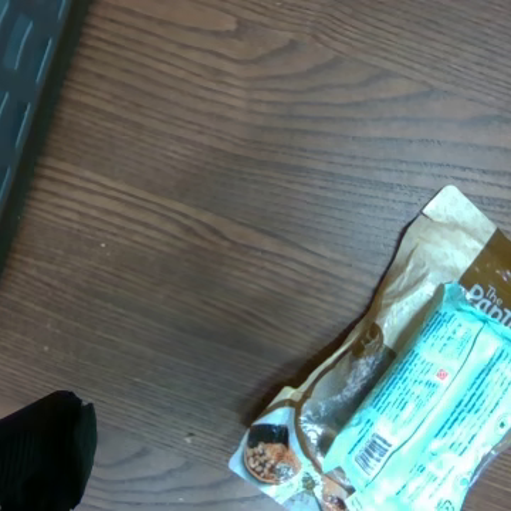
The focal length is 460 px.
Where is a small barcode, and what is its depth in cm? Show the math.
Location: (378, 447)
Opposite edges: (362, 470), (382, 439)
Size in the image = sqrt((382 - 362)^2 + (470 - 439)^2) = 37 px
Real size: about 2.1 cm
Distance from the camera = focal length * real size / size in the image = 460 * 2.1 / 37 = 26.1 cm
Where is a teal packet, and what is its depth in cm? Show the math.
Location: (450, 398)
Opposite edges: (380, 380), (488, 455)
Size in the image = sqrt((488 - 380)^2 + (455 - 380)^2) = 131 px
Real size: about 7.0 cm
Distance from the camera = focal length * real size / size in the image = 460 * 7.0 / 131 = 24.6 cm
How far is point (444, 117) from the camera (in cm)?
29.6
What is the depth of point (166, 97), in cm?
29.3
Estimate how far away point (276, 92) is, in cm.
29.4
